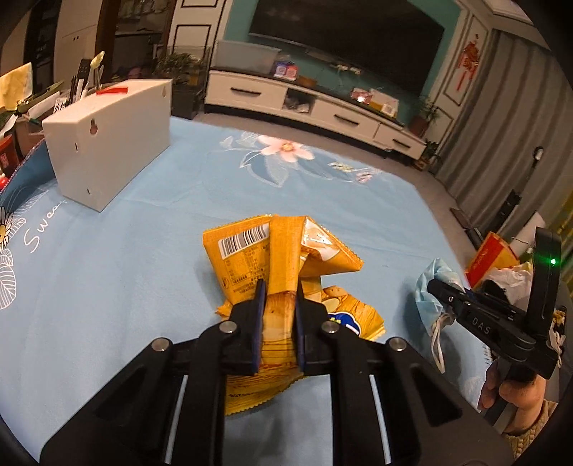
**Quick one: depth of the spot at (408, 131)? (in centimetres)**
172.3 cm.

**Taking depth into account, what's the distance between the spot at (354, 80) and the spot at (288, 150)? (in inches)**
My estimate is 69.6 in.

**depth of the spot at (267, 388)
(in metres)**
Roughly 0.079 m.

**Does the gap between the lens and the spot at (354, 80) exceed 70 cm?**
Yes

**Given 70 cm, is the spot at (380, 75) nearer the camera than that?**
No

